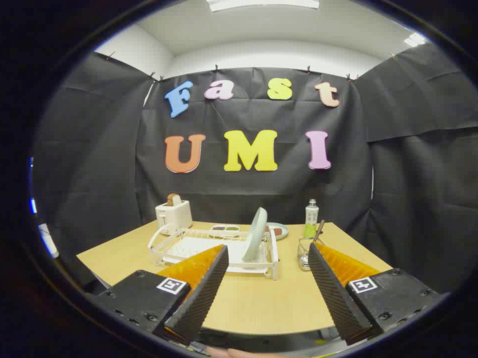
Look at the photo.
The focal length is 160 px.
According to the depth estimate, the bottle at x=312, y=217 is 64 cm from the camera.
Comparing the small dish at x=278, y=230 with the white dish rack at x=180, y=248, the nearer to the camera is the white dish rack.
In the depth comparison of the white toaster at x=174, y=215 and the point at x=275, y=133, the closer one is the white toaster at x=174, y=215.
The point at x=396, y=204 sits 59 cm from the camera.
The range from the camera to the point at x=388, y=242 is 60 cm.
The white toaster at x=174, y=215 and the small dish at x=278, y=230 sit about 53 cm from each other.
